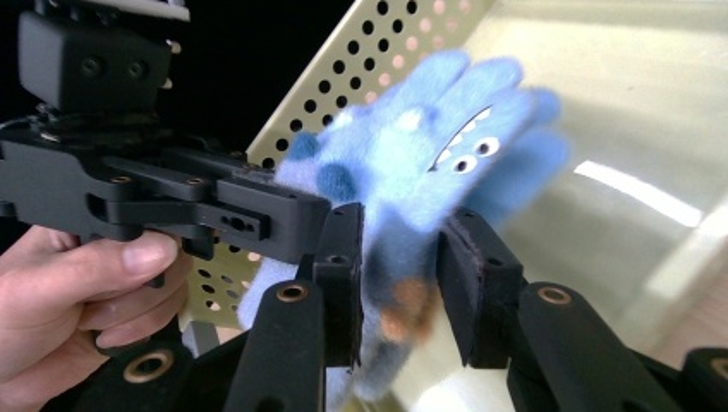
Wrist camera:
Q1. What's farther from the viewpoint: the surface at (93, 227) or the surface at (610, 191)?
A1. the surface at (610, 191)

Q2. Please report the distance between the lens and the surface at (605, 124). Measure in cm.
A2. ~18.0 centimetres

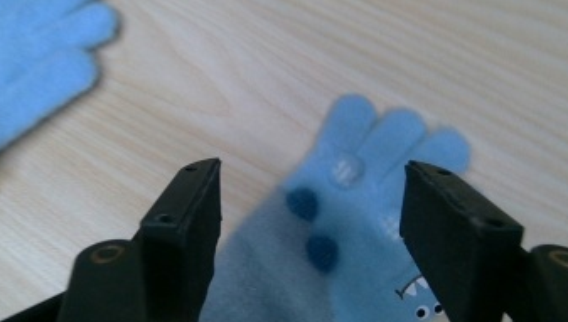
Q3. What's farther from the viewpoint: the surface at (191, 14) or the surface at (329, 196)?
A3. the surface at (191, 14)

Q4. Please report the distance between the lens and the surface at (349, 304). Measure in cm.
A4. ~13.3 centimetres

